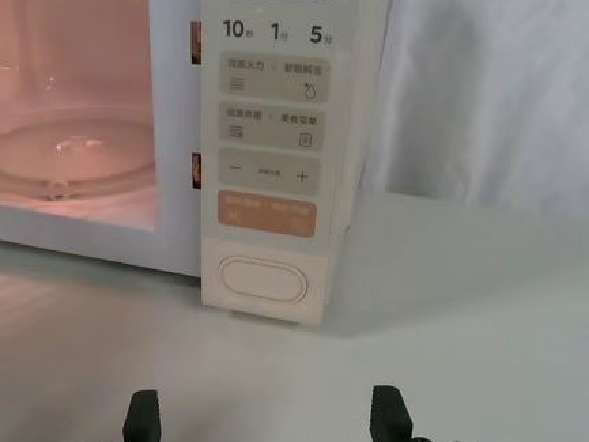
Q1. The table near (486, 347) is how far from the button near (264, 282)? Say it as you would aloud.
A1. Fifteen centimetres

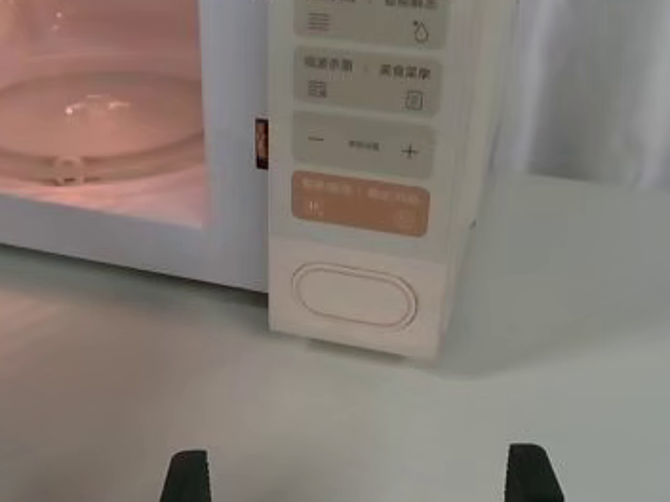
Q2. The button near (356, 297) is how far from the point at (252, 453)? Say it as you would aloud.
A2. Eight centimetres

